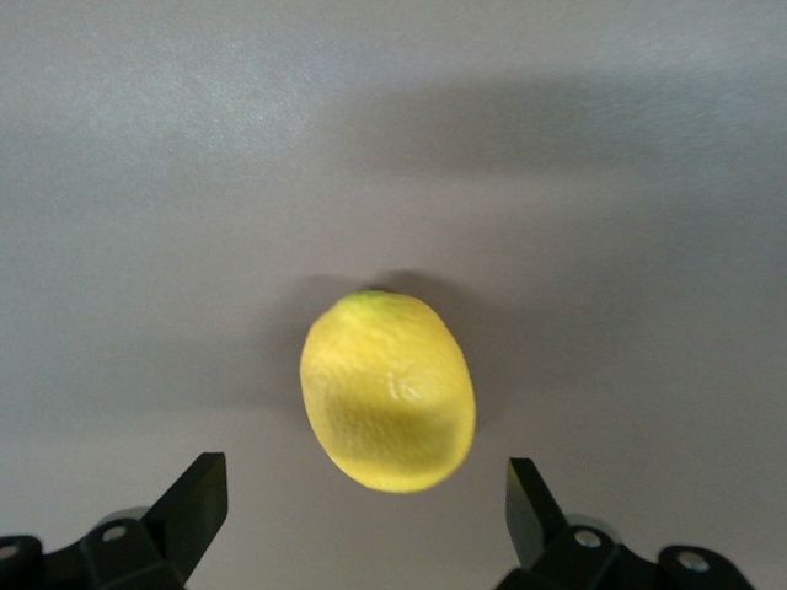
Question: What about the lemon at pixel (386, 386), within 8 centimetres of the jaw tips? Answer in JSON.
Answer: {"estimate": true}

